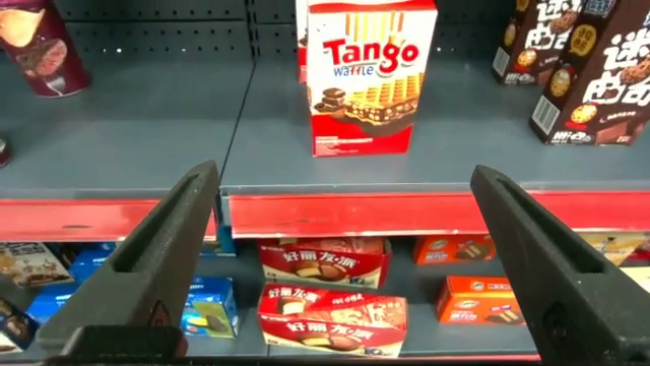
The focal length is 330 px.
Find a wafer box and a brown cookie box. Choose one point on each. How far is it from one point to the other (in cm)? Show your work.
Wafer box: pixel (371, 36), depth ≈ 24.9 cm
Brown cookie box: pixel (592, 108), depth ≈ 30.8 cm
Offset across the image ≈ 22.1 cm
Depth offset = 30.8 − 24.9 = 5.9 cm
Total distance = √(offset across the image² + depth offset²) = √(22.1² + 5.9²) = 22.9 cm
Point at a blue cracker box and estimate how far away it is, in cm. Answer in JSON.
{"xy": [208, 319], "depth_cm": 52.4}
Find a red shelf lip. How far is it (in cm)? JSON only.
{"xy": [441, 212], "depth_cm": 30.1}
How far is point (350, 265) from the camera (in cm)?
60.2
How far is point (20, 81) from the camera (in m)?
0.435
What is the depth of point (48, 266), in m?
0.602
